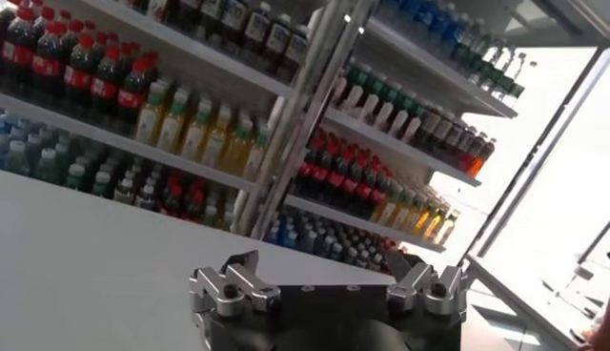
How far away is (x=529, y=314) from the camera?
105.5 centimetres

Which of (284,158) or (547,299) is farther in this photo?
(547,299)

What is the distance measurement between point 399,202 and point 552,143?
1.656 meters

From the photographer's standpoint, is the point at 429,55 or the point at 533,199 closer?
the point at 429,55

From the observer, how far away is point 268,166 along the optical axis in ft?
3.528

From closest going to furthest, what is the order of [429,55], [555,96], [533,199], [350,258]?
[429,55]
[350,258]
[555,96]
[533,199]

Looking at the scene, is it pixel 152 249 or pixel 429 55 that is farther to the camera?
pixel 429 55

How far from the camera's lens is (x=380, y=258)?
56.09 inches

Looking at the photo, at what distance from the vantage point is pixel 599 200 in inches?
100.80

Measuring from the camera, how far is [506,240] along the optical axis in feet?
8.227

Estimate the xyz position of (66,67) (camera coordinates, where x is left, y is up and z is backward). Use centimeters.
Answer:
(68.2, 32.3, -88.9)

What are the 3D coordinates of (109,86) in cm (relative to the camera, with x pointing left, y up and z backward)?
(57.9, 27.8, -92.0)

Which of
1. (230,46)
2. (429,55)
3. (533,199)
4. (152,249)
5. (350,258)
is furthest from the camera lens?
(533,199)

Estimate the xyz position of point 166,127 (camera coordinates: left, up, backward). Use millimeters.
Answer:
(443, 170, -1000)

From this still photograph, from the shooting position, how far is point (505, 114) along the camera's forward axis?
4.593 ft

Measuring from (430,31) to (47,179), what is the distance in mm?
1414

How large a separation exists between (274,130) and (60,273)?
0.809 meters

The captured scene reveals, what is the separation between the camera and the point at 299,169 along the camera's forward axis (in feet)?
3.836

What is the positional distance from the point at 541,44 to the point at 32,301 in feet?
6.289

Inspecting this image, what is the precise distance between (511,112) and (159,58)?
150.5 cm

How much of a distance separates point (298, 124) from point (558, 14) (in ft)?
3.936

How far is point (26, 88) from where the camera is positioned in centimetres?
87.9

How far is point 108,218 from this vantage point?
48.0 centimetres
